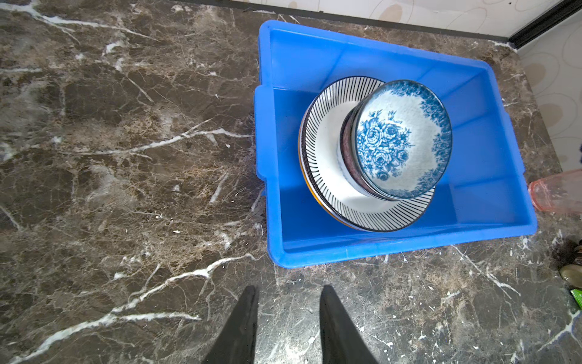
In which direction and by how much should the end effector translate sideways to align with the blue floral bowl near 400,139? Reply in plain English. Answer: Roughly 14.6 centimeters to the right for the blue floral bowl near 400,139.
how much further forward from the jaw tips to the striped-rim plate near 327,132
Reply in plain English. Answer: The striped-rim plate near 327,132 is 22.4 centimeters ahead.
You're looking through the wrist camera. How would you move to aim straight at the striped-rim plate near 327,132? Reply in plain English. Answer: 5.9 centimeters to the right and 1.7 centimeters up should do it.
How far ahead of the fingertips, along the gripper's axis, is the blue floral bowl near 400,139? Reply in plain English. Answer: Still 19.2 centimeters.
In this wrist-cam shot, should you move up or down to point straight at the blue floral bowl near 400,139? Reply in plain English. Answer: It has to go up to point at the blue floral bowl near 400,139.
